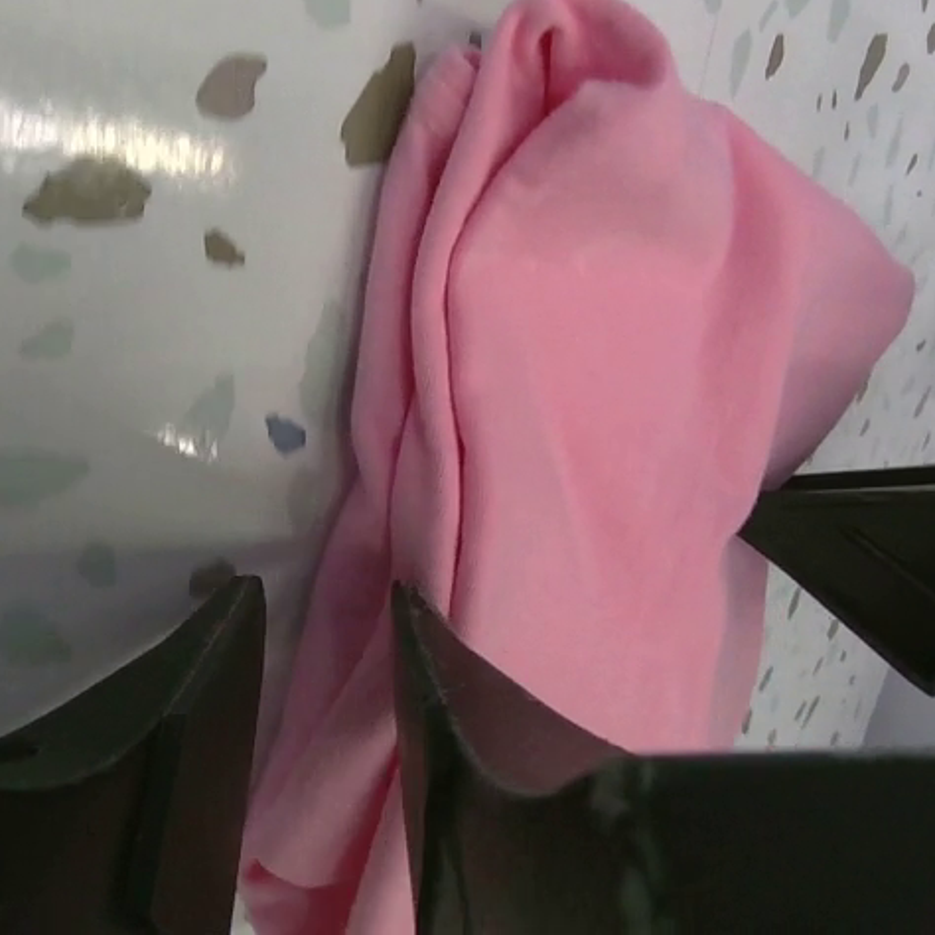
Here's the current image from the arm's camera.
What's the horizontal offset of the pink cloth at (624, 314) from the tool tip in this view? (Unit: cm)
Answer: right: 6.6
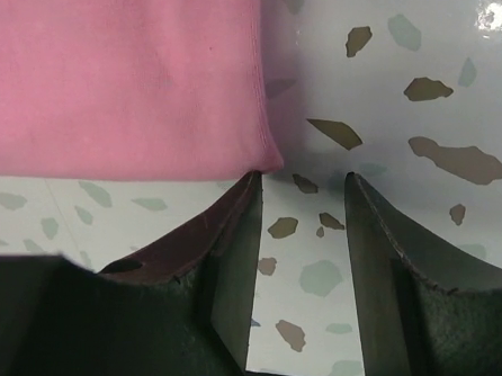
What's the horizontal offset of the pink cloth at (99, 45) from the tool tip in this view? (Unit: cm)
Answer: left: 6.5
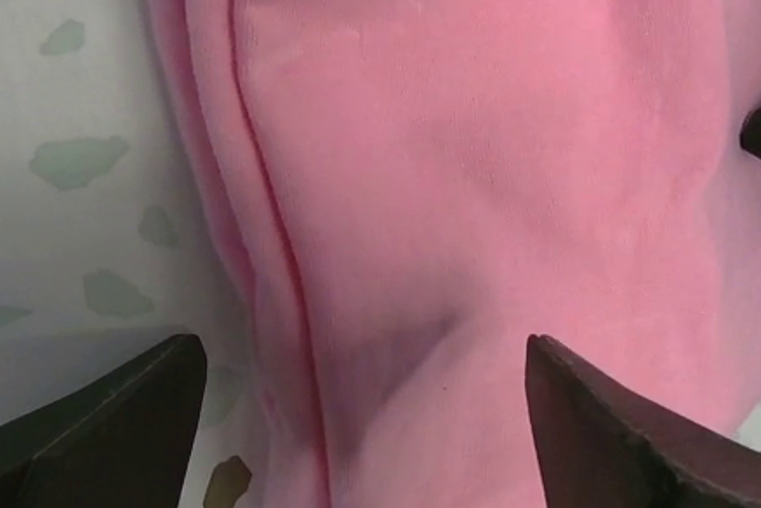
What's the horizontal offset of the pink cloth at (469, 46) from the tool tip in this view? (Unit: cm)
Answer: right: 2.4
